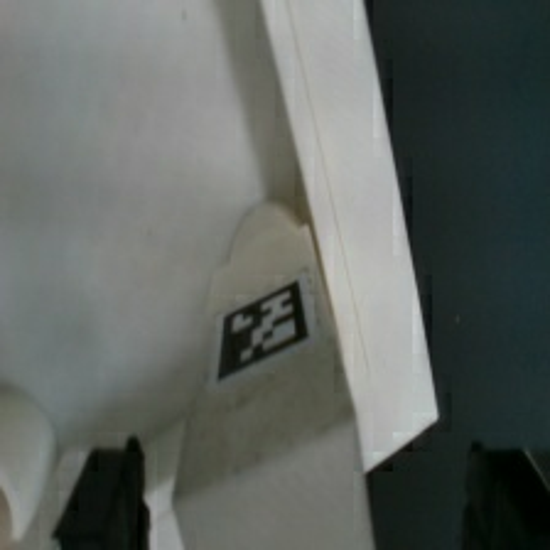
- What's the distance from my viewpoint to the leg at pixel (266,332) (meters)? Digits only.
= 0.086
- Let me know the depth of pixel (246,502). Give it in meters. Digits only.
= 0.062
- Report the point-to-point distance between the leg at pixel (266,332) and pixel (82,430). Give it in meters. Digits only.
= 0.113
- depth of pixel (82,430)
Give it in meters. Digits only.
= 0.162
